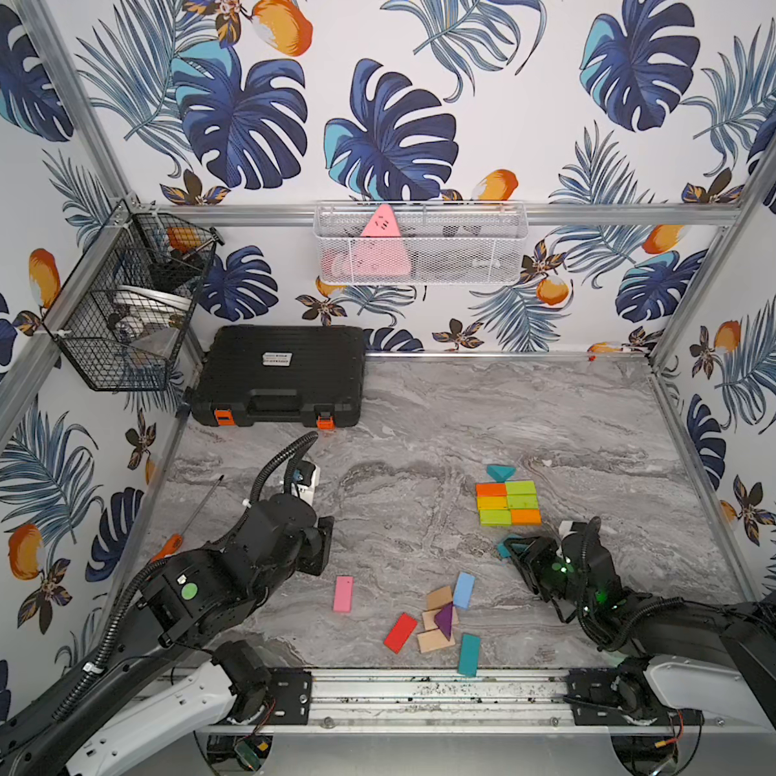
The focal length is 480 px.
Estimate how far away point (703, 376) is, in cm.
110.1
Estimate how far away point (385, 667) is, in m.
0.797
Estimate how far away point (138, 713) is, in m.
0.555
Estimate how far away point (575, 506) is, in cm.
97.9
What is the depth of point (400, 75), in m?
0.779
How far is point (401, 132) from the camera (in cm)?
84.5
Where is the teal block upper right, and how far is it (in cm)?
(499, 473), 99.7 cm
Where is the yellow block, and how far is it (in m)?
(485, 502), 0.972 m
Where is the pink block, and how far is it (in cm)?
(343, 597), 85.7 cm
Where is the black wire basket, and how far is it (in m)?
(120, 320), 0.852 m
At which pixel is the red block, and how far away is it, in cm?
(400, 632), 82.5 cm
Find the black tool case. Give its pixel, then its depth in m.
(252, 376), 1.120 m
